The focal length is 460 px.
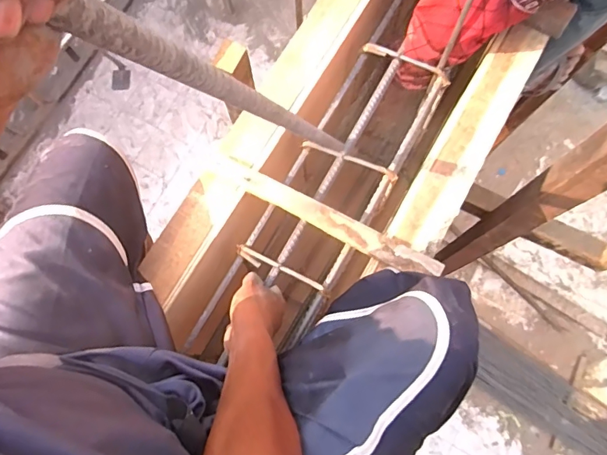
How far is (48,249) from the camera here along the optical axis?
497mm

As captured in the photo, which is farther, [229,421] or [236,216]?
[236,216]

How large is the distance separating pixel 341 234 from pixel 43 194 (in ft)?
1.17

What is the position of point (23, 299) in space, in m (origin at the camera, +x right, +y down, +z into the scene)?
(-0.288, 0.075, 0.473)

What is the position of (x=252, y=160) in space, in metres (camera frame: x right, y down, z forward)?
(-0.071, -0.093, 0.643)

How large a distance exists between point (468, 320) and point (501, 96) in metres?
0.35

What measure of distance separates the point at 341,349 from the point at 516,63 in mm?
500

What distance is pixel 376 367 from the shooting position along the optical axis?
421 millimetres

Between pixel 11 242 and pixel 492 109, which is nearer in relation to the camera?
pixel 11 242

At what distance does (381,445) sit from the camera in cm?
40.5

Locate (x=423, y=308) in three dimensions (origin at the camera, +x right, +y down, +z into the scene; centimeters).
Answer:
(12.2, 8.2, 46.7)

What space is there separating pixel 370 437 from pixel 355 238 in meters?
0.26

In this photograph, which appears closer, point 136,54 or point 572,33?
point 136,54

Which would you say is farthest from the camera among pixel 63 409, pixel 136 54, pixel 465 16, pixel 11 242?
pixel 465 16

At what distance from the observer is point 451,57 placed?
27.29 inches

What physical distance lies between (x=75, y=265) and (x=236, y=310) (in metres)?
0.19

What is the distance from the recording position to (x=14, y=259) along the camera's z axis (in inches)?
19.05

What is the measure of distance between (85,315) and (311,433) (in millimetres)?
278

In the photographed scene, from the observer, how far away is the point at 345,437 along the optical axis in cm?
40.6

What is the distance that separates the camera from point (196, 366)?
1.624 ft

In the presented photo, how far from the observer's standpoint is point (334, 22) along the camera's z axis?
695 mm

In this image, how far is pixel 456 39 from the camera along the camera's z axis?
2.096 feet

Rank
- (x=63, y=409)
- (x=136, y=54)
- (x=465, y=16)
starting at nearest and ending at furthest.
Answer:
(x=136, y=54), (x=63, y=409), (x=465, y=16)
